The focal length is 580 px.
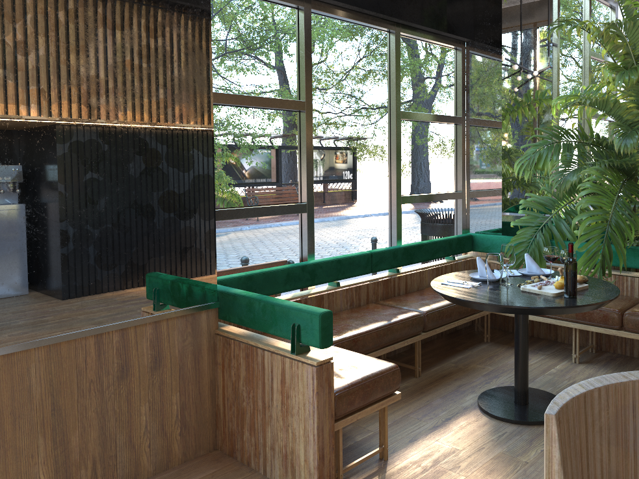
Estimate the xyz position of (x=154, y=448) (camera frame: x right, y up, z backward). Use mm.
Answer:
(-782, -996, -2957)

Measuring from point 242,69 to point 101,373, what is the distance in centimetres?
194

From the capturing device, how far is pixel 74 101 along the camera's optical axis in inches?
100

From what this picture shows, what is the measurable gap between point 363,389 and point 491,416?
1.05 metres

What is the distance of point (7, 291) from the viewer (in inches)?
96.6

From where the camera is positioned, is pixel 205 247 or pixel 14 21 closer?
pixel 14 21

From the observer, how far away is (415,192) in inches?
193

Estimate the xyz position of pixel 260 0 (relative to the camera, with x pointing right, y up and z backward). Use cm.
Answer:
(-38, 154, -366)

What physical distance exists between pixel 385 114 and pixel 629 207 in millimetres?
2051

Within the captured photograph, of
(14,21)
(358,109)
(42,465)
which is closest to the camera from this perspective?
(14,21)

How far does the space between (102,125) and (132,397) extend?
4.13ft

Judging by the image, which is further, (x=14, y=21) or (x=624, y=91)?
(x=624, y=91)

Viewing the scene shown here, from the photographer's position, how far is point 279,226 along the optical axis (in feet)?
12.9

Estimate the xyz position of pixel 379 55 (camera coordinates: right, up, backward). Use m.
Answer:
(0.47, 1.46, -4.46)

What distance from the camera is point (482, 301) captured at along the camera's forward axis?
3.03 metres

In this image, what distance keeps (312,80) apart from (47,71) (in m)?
1.93

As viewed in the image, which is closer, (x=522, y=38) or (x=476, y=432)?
(x=476, y=432)

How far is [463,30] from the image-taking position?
4970 millimetres

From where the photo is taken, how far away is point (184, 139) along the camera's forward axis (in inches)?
114

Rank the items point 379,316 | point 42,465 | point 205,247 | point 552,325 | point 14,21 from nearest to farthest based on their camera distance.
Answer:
point 14,21 → point 42,465 → point 205,247 → point 379,316 → point 552,325

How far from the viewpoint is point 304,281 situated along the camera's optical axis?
3843 mm

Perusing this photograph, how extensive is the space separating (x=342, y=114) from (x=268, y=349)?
2.07 m

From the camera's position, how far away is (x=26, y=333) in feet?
8.27
